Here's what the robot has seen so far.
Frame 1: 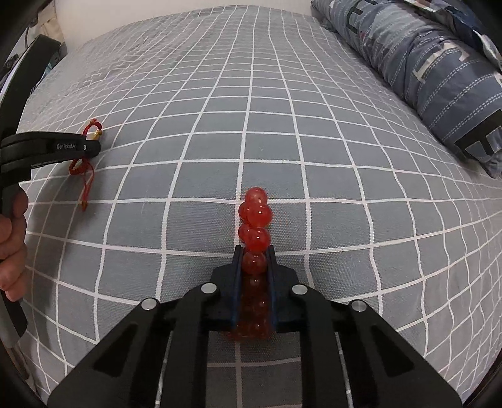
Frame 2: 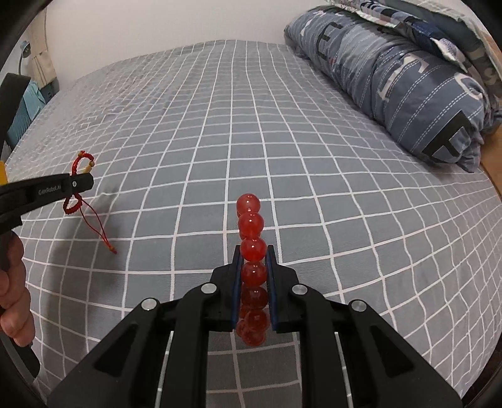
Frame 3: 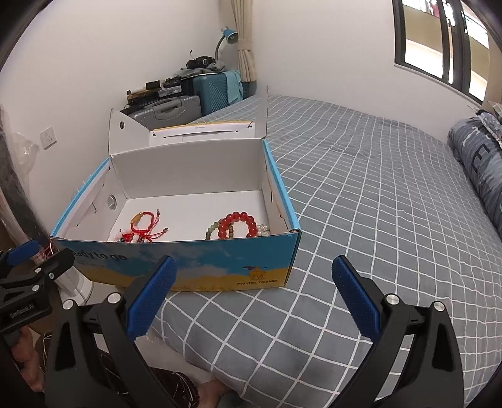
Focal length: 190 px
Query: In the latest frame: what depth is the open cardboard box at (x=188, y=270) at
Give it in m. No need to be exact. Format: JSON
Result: {"answer_m": 0.20}
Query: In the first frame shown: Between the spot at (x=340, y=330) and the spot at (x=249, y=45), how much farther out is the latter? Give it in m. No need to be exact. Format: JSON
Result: {"answer_m": 0.29}
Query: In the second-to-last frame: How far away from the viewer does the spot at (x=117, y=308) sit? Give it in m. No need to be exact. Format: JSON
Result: {"answer_m": 0.12}
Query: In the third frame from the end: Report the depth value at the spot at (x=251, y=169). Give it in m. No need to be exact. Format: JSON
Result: {"answer_m": 0.15}
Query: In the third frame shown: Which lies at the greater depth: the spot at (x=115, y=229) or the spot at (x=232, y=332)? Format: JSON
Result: {"answer": "spot at (x=115, y=229)"}
